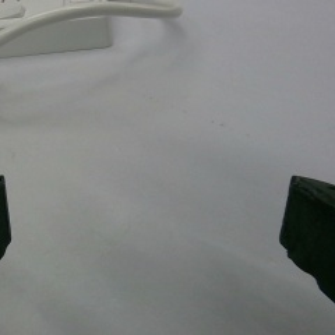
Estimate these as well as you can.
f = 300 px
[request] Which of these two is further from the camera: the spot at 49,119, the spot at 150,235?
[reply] spot at 49,119
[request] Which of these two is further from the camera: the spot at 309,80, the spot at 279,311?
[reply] spot at 309,80
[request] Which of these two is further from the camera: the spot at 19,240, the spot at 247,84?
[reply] spot at 247,84
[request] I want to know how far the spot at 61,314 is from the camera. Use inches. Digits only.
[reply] 4.3
